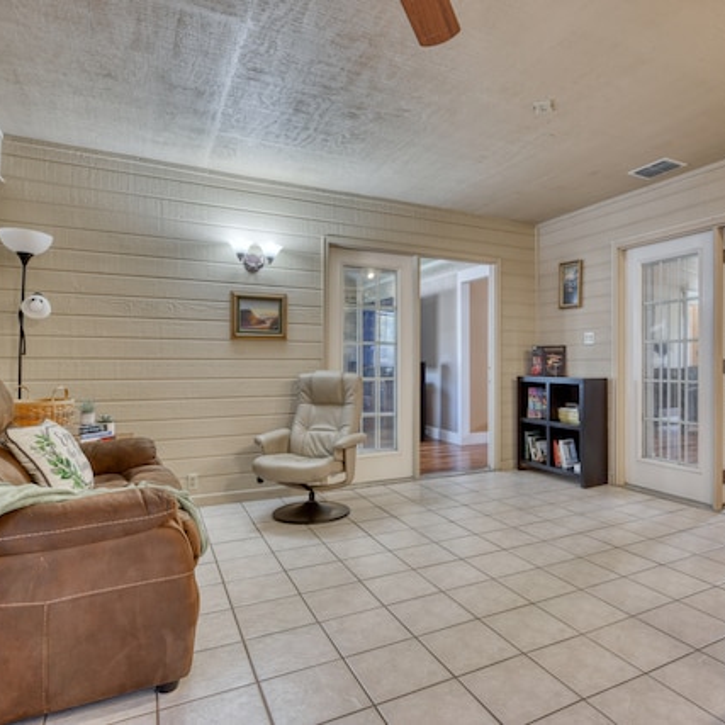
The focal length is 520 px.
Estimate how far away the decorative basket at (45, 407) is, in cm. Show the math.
Edge pixels: (13, 410), (78, 411)
Physical span ≈ 35.5 cm
Apparent span = √((78 − 13)² + (411 − 410)²) = 65 px
Depth = focal length × physical span / apparent span = 520 × 35.5 / 65 = 284.0 cm
